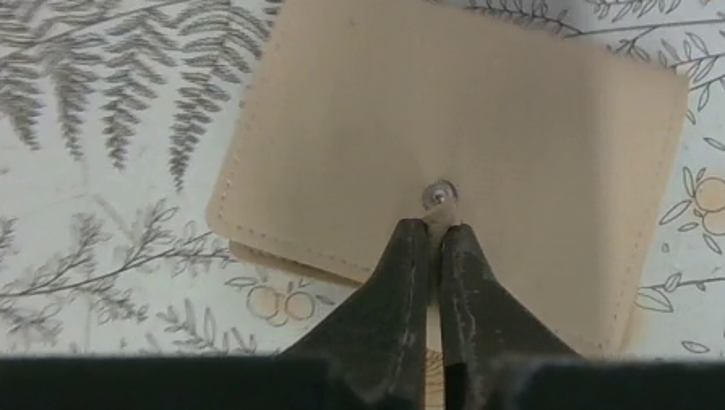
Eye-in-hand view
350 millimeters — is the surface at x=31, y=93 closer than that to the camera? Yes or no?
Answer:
Yes.
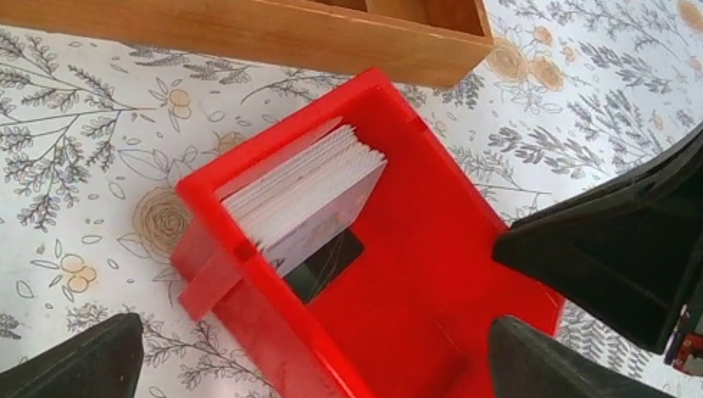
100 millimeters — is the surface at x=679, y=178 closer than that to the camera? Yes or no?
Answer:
No.
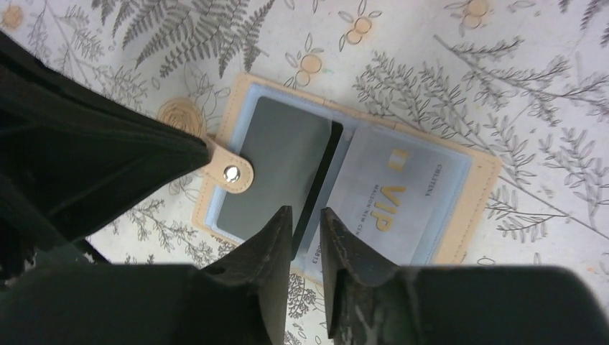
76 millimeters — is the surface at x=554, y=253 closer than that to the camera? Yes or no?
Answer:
No.
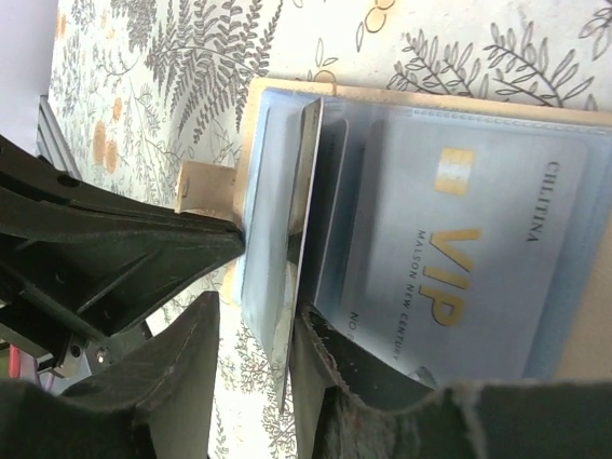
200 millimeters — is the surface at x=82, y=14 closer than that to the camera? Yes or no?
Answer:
No.
